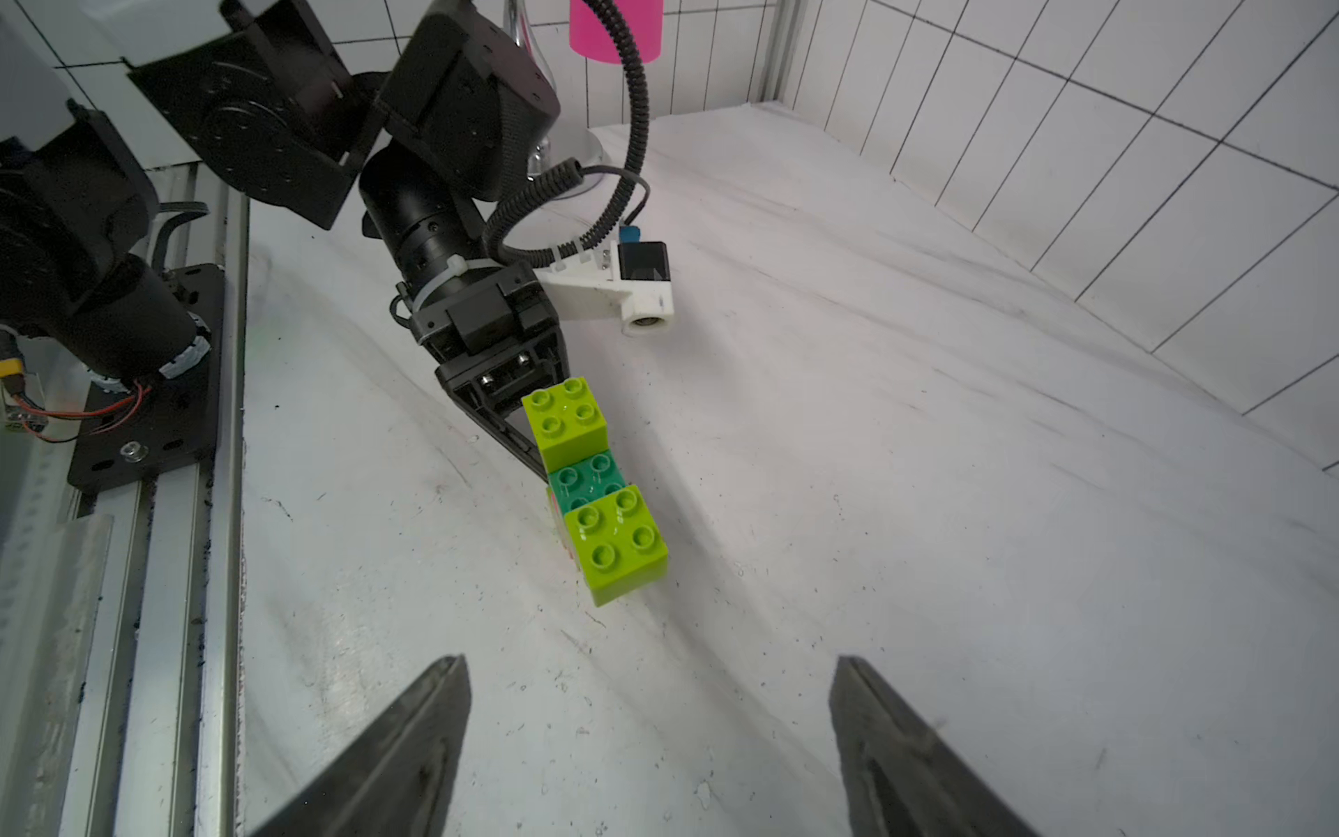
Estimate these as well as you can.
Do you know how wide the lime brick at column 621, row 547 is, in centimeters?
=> 3.1
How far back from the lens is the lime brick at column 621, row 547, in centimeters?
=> 17.6
